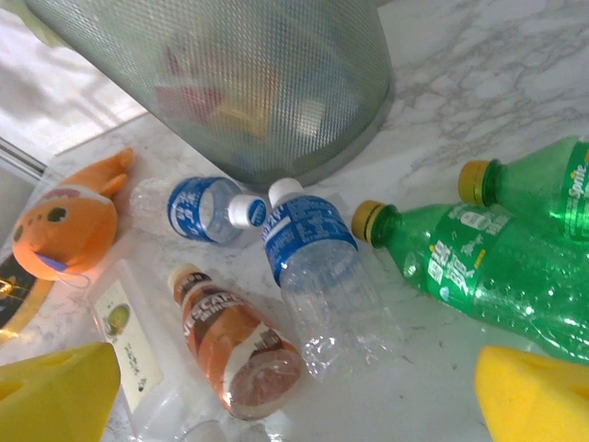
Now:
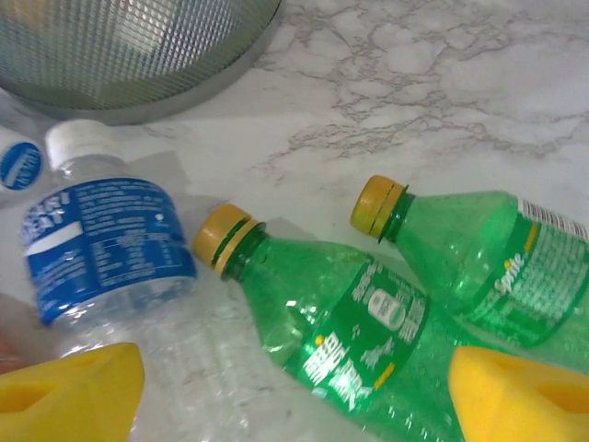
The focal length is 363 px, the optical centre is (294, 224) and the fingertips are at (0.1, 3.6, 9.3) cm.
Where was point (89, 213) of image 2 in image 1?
[293, 211]
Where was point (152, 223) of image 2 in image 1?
[325, 213]
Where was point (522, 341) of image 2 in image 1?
out of view
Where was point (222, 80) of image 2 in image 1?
[360, 143]
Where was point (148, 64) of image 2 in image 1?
[315, 142]
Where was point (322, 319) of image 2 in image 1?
[431, 235]
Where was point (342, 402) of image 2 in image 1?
[459, 289]
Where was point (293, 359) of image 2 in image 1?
[422, 275]
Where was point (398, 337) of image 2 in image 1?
[486, 233]
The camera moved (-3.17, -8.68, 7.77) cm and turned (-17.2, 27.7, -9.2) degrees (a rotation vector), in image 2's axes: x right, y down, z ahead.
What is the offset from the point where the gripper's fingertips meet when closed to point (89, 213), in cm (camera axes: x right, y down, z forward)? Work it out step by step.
Match in image 1: (293, 211)
Lens distortion: small
With the camera's turn undone = (293, 211) rotated by (17.2, -27.7, 9.2) degrees = (108, 69)
Parallax in y = 69 - 213 = -144 px
Pixels from centre = 69 - 224 = -155 px
Depth = (focal length * move down - pixels from centre * move ahead) / parallax = (363 * (-8.68) - (-155) * 7.77) / (-144) = (-3150.84 - (-1204.35)) / (-144) = -1946.49 / (-144) = 13.5 cm
Right of the camera = (x - centre x) * depth / focal length = (89 - 294) * 13.5 / 363 = -7.6 cm
Down from the camera = (y - centre y) * depth / focal length = (213 - 224) * 13.5 / 363 = -0.4 cm
Offset = (right, down, depth) - fingertips = (-7.6, -0.4, 13.5) - (0.1, 3.6, 9.3) = (-7.7, -4.0, 4.2) cm
Between the fingers? no
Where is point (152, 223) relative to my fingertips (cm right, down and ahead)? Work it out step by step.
Match in image 1: (325, 213)
Lens distortion: small
With the camera's turn undone = (325, 213) rotated by (17.2, -27.7, 9.2) degrees = (149, 82)
Parallax in y = 82 - 223 = -141 px
Pixels from centre = 82 - 224 = -142 px
Depth = (focal length * move down - pixels from centre * move ahead) / parallax = (363 * (-8.68) - (-142) * 7.77) / (-141) = (-3150.84 - (-1103.34)) / (-141) = -2047.5 / (-141) = 14.5 cm
Right of the camera = (x - centre x) * depth / focal length = (152 - 294) * 14.5 / 363 = -5.7 cm
Down from the camera = (y - centre y) * depth / focal length = (223 - 224) * 14.5 / 363 = 0.0 cm
Offset = (right, down, depth) - fingertips = (-5.7, 0.0, 14.5) - (0.1, 3.6, 9.3) = (-5.8, -3.6, 5.2) cm
Between the fingers? no
